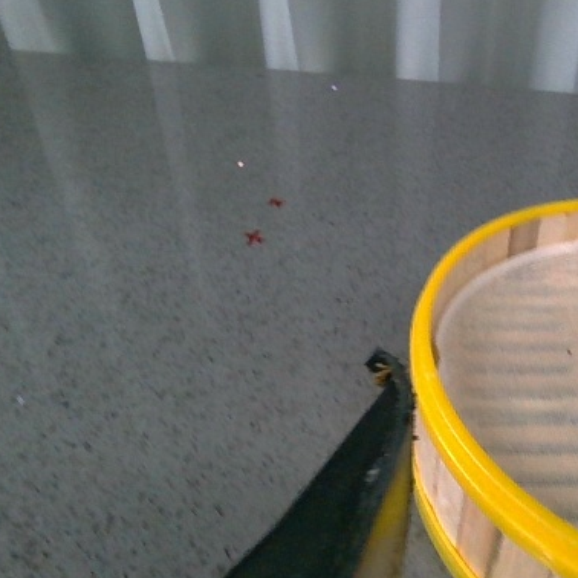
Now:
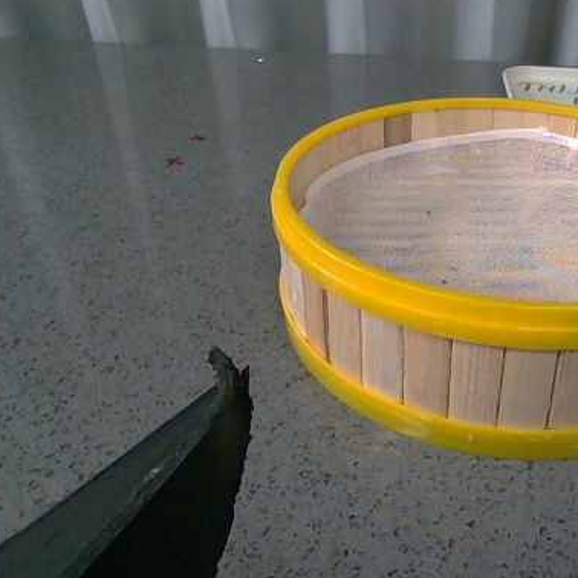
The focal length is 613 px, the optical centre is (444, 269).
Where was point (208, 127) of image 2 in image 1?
[284, 186]
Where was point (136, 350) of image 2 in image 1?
[249, 540]
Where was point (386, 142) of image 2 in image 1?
[509, 252]
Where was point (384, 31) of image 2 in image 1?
[459, 59]
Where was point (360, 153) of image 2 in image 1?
[483, 268]
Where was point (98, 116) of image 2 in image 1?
[165, 169]
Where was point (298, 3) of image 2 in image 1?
[368, 27]
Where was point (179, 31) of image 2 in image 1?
[239, 52]
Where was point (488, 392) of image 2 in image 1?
out of view
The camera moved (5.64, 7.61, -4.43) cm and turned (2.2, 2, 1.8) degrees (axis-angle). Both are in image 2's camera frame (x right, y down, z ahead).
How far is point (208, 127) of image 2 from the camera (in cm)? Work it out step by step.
Same point in image 1: (284, 186)
Lens distortion: small
Corrected for the turn = (284, 186) rotated by (-2.2, -2, -1.8) degrees = (259, 215)
Parallax in y = 215 − 127 = 88 px
Pixels from centre = 215 − 269 = -54 px
Depth = (focal length × move down − pixels from centre × move ahead) / parallax = (613 × 7.61 − (-54) × (-4.43)) / 88 = (4664.93 − 239.22) / 88 = 4425.71 / 88 = 50.3 cm
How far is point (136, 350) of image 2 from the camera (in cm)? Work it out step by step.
Same point in image 1: (249, 540)
Lens distortion: small
Corrected for the turn = (249, 540) rotated by (-2.2, -2, -1.8) degrees = (231, 579)
Parallax in y = 579 − 350 = 229 px
Pixels from centre = 579 − 269 = 310 px
Depth = (focal length × move down − pixels from centre × move ahead) / parallax = (613 × 7.61 − 310 × (-4.43)) / 229 = (4664.93 − (-1373.3)) / 229 = 6038.23 / 229 = 26.4 cm
